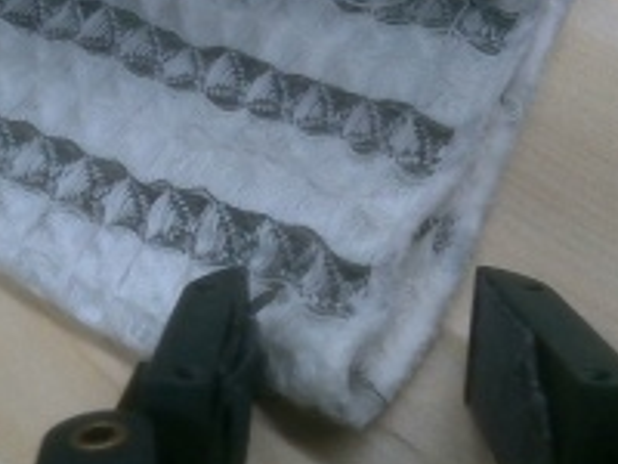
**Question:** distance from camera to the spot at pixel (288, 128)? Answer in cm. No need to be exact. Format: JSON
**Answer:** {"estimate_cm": 13}

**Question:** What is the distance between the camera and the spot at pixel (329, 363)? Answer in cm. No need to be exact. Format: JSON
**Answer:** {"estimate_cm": 11}

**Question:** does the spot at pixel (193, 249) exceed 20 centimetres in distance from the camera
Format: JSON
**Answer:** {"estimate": false}

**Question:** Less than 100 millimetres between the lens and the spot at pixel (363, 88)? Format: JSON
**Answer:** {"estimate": false}

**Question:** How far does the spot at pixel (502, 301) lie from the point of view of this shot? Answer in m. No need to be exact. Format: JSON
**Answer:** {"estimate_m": 0.09}

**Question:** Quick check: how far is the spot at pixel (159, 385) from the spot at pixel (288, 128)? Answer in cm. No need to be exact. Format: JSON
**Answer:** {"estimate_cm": 7}

